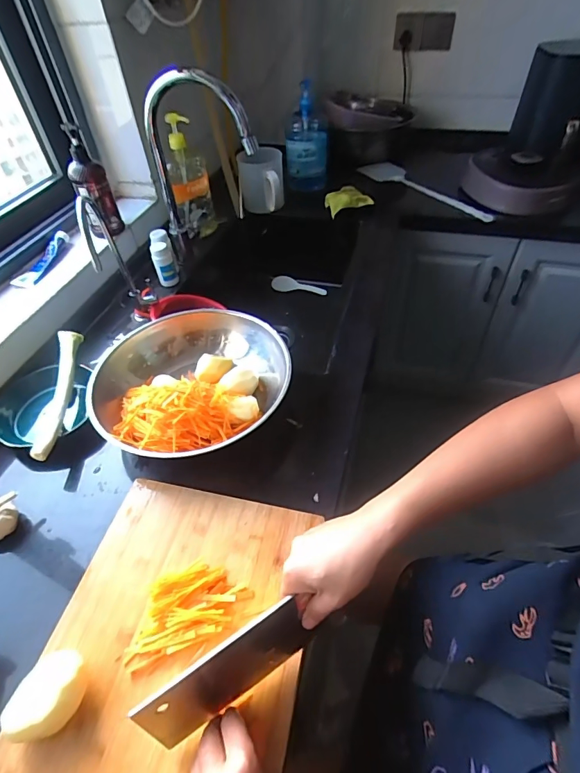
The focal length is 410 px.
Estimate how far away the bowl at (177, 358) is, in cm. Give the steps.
Edges: (87, 385), (289, 385)
Real span parallel to the image plane: about 33.0 cm
Span in pixels = 289 - 87 = 202 px
Distance from the camera = focal length * real span / span in pixels = 410 * 33.0 / 202 = 67.0 cm
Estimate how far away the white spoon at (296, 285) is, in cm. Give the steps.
Edges: (271, 286), (326, 290)
Real span parallel to the image plane: about 16.7 cm
Span in pixels = sqrt((326 - 271)^2 + (290 - 286)^2) = 55 px
Distance from the camera = focal length * real span / span in pixels = 410 * 16.7 / 55 = 124.5 cm
